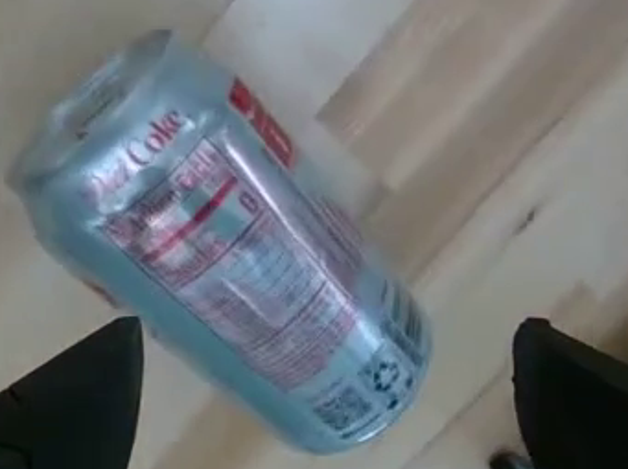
how long the silver Diet Coke can in real life
Give it in meters. Format: JSON
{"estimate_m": 0.127}
Any idea how wide the silver Diet Coke can is (meters)? Format: JSON
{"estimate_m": 0.061}
Give the depth of the silver Diet Coke can relative to the camera. Give it in meters. Format: JSON
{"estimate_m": 0.137}
